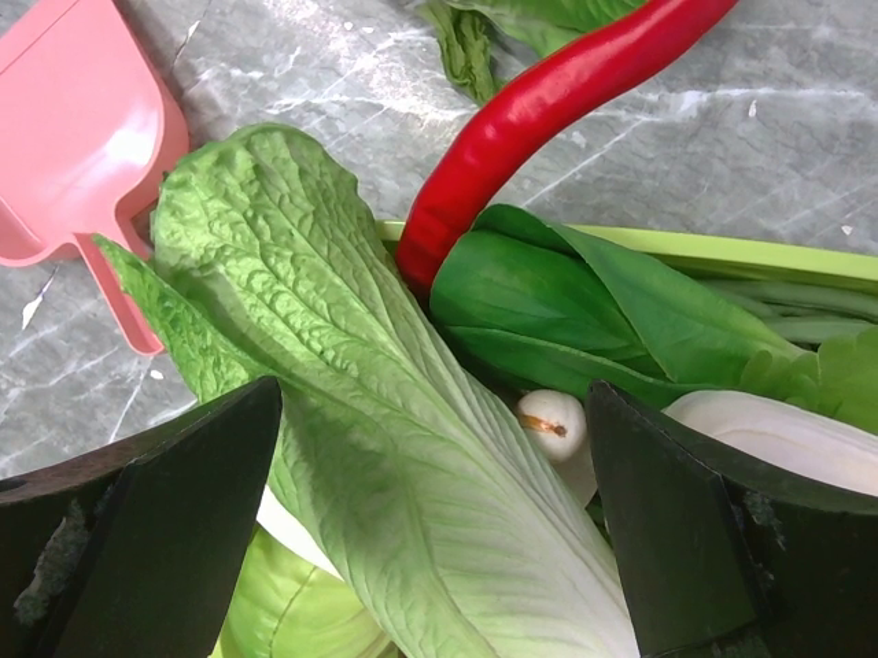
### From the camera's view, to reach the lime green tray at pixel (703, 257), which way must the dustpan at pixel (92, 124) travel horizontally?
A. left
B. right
B. right

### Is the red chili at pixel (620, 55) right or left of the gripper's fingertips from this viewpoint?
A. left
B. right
B. right

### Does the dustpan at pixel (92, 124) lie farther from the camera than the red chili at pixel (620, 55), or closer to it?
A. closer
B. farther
B. farther

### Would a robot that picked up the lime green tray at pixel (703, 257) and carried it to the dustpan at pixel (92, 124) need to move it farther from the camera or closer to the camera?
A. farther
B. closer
A. farther

